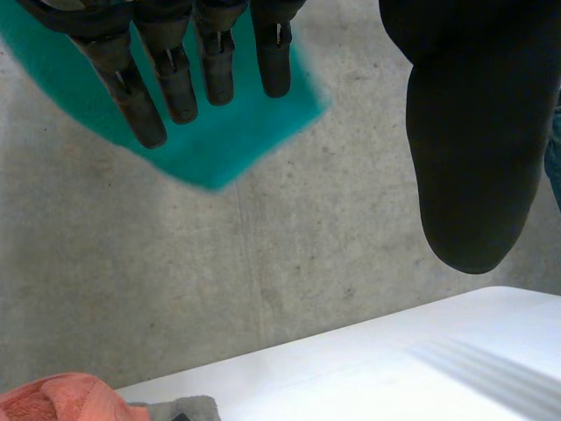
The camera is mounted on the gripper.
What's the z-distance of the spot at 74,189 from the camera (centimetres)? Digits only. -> 62.1
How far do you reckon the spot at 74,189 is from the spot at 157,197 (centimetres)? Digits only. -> 14.3
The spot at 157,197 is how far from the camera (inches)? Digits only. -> 26.2
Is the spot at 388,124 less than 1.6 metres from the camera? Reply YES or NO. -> YES.
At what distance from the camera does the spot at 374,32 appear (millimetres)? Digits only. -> 830
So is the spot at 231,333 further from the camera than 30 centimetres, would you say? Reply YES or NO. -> YES.
